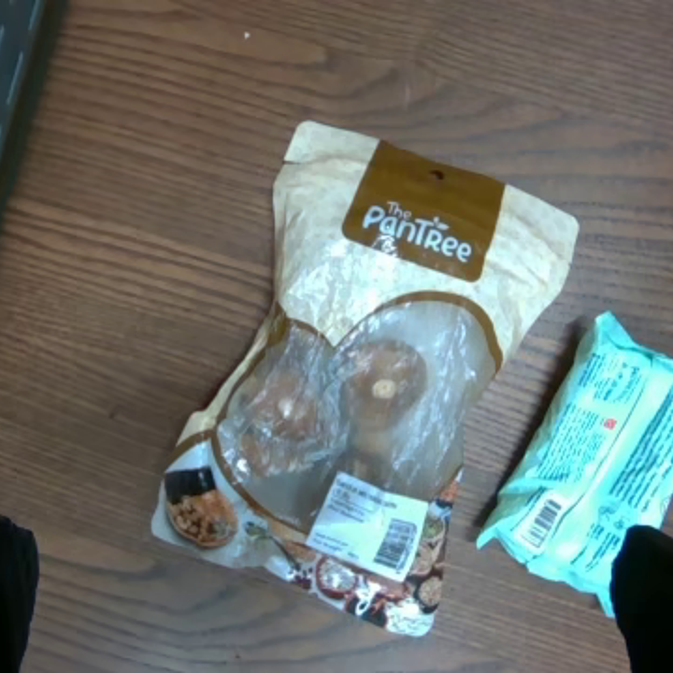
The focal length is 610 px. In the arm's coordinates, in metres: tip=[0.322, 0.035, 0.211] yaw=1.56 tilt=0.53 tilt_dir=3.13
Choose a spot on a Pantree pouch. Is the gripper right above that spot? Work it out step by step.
Pantree pouch: pixel (363, 400)
Spot straight below the gripper: (317, 441)
Offset right in the picture ~ 0.022 m
Offset up in the picture ~ 0.018 m
Picture right, in the arm's axes = (cos(yaw), sin(yaw)) = (cos(1.56), sin(1.56)) = (0.011, 1.000)
Picture up, in the arm's axes = (-sin(yaw), cos(yaw)) = (-1.000, 0.011)
Move = offset right * picture right + offset up * picture up = 0.022 * (0.011, 1.000) + 0.018 * (-1.000, 0.011) = (-0.018, 0.022) m
Target = tip + move = (0.322, 0.035) + (-0.018, 0.022) = (0.304, 0.057) m
Distance to move = sqrt((-0.018)**2 + 0.022**2) = 0.028 m
Lined up (within 0.02 m)? 0.028 >= 0.02, so no
